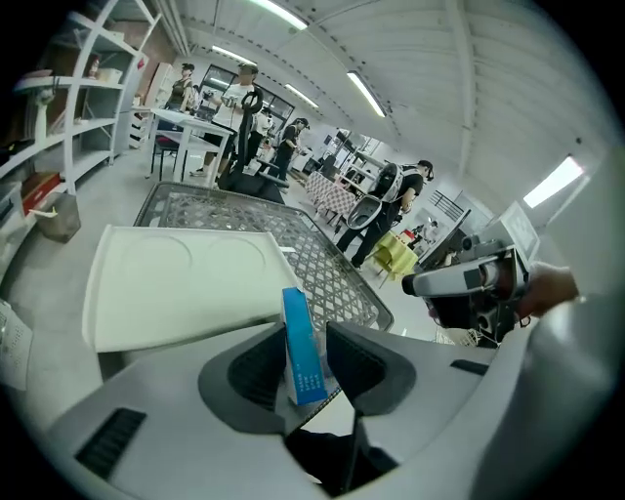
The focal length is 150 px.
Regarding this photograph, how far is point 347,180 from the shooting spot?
379.6 cm

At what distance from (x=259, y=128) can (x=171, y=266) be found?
3729 mm

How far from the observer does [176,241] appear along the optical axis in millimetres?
148

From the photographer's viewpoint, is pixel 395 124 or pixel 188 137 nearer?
pixel 188 137

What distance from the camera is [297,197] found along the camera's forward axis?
337.7cm

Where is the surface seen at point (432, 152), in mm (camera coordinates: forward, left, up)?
(2563, -3046, 2382)

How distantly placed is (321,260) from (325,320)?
221 millimetres

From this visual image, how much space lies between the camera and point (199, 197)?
0.377 m

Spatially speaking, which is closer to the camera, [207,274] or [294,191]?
[207,274]

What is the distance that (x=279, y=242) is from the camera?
440 mm

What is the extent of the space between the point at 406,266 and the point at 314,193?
2.005m

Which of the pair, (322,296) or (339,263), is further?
(339,263)

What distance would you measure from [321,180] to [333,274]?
258.9 centimetres

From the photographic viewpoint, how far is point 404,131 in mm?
2661

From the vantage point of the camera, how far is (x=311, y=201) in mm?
3711

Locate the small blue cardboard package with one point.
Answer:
(303,356)

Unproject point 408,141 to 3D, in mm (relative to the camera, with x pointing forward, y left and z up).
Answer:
(2919, -2685, 2898)

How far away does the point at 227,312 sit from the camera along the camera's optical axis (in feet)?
0.442
